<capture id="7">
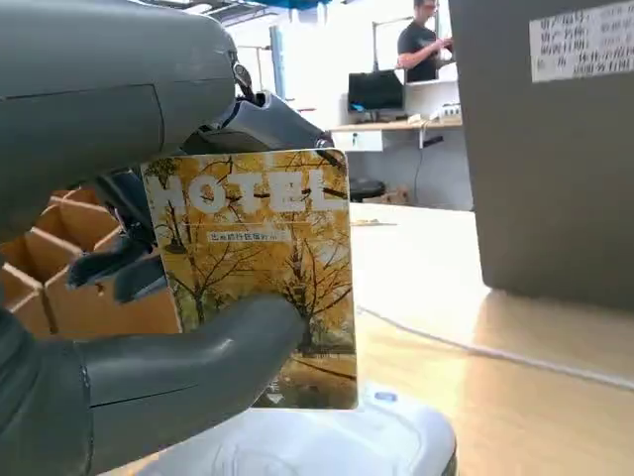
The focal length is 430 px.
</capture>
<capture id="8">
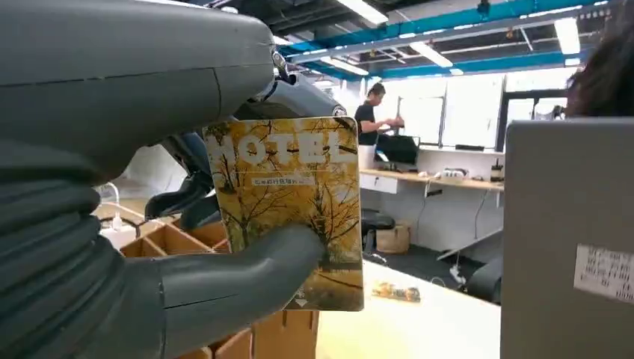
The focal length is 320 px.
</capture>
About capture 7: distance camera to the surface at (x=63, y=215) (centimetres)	26.3
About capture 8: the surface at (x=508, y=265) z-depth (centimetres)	20.3
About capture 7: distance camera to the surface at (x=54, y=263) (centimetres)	22.8
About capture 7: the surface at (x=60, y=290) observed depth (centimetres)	16.9
